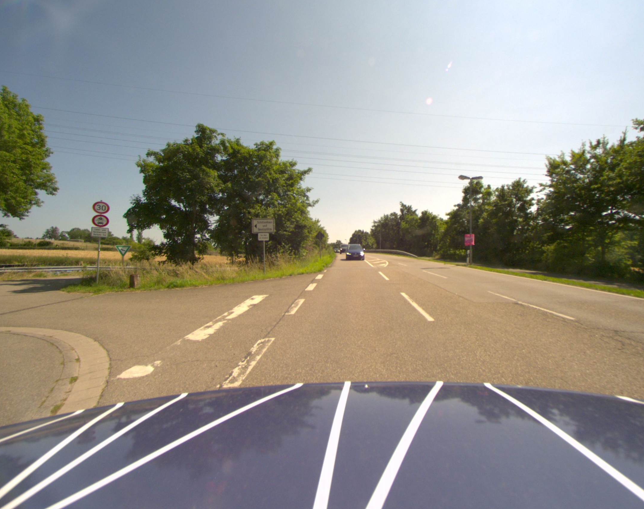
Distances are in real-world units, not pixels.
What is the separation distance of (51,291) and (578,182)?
29654mm

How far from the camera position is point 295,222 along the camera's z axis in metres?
19.0

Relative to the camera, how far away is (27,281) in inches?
717

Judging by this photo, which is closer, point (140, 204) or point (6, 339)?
point (6, 339)

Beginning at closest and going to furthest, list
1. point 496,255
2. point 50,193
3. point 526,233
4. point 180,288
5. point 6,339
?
1. point 6,339
2. point 180,288
3. point 50,193
4. point 526,233
5. point 496,255

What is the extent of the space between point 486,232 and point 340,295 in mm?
24036

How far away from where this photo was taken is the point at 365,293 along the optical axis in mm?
8589

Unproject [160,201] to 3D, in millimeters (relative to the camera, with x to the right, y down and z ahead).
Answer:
(-10965, -3679, 19882)

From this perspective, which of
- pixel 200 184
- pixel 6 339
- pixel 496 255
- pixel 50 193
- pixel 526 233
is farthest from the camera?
pixel 496 255

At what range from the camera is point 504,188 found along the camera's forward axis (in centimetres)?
2257

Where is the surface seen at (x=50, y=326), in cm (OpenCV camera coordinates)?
(-655, 173, 740)

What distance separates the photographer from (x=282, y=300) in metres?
8.33

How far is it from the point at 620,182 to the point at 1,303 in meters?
27.1

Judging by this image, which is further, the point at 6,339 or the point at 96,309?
the point at 96,309

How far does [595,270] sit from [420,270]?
30.1 ft

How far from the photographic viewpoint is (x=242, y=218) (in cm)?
1938

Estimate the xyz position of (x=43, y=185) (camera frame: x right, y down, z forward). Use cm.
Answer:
(-1722, -436, 1875)

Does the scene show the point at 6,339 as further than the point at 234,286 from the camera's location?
No

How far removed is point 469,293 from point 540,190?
16.6 meters

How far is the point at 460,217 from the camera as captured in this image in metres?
29.2

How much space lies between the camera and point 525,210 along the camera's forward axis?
20.8 metres

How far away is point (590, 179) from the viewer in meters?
15.8

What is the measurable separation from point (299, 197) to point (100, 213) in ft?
40.9
